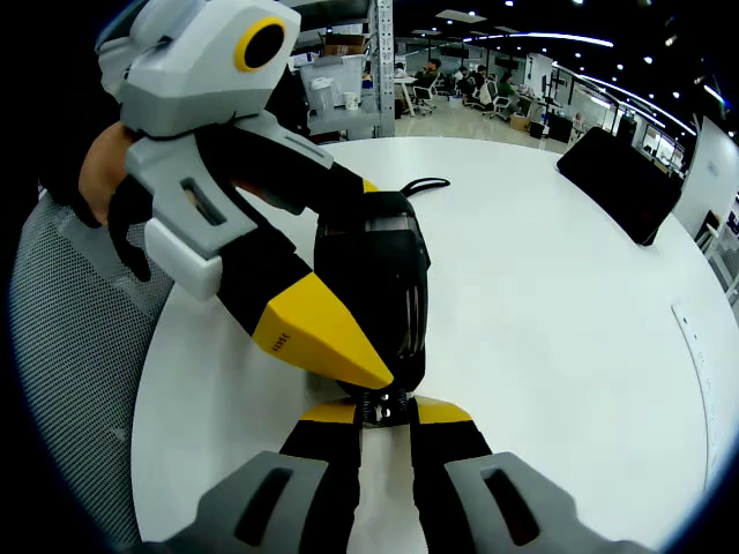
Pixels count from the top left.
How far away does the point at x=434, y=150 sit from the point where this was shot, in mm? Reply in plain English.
The distance between the lens and the point at x=434, y=150 is 359mm.
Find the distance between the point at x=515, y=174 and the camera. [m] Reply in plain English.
Relative to the camera, the point at x=515, y=174 sits at a depth of 0.302m.
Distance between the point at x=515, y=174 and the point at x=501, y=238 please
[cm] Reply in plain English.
The straight-line distance between the point at x=515, y=174 and the point at x=501, y=238 is 17.9cm.
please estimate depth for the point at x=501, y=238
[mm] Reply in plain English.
Measured from the camera, the point at x=501, y=238 is 207mm away.
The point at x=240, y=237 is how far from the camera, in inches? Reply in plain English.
The point at x=240, y=237 has a depth from the camera of 2.6in.
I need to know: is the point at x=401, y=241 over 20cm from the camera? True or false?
false
